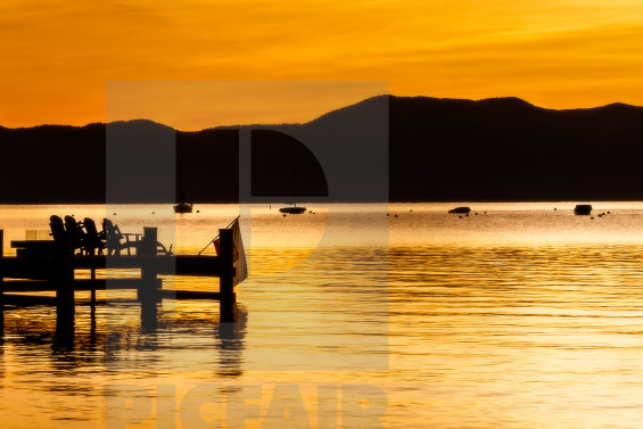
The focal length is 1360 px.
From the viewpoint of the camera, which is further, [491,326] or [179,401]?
[491,326]

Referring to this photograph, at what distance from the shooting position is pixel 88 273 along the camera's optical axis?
224 ft

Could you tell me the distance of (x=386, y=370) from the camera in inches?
1129

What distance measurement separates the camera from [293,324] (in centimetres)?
3973

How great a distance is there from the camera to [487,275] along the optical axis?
67.7m

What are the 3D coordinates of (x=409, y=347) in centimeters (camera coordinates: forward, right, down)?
(3325, 213, 324)

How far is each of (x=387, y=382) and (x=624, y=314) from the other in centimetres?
1859

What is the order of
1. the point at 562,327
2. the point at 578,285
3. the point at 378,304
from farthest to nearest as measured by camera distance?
the point at 578,285
the point at 378,304
the point at 562,327

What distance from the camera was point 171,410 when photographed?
2312cm

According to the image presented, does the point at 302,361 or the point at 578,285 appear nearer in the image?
the point at 302,361

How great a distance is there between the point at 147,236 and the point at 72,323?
10.9 feet

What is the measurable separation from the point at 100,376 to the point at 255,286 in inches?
1256

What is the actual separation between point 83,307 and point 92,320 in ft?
26.8

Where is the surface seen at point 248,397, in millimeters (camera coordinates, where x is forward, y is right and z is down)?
(24693, -1326, 3333)

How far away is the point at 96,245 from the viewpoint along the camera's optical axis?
40266 mm

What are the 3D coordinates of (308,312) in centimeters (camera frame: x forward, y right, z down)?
(4451, -41, 320)

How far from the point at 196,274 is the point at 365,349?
6886 millimetres

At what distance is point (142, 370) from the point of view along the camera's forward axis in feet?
94.4

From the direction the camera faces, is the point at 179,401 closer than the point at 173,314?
Yes

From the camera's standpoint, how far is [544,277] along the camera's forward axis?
6664 cm

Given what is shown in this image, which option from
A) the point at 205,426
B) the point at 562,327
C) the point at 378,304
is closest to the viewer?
the point at 205,426

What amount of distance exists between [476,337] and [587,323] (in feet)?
18.1

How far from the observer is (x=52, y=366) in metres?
29.4
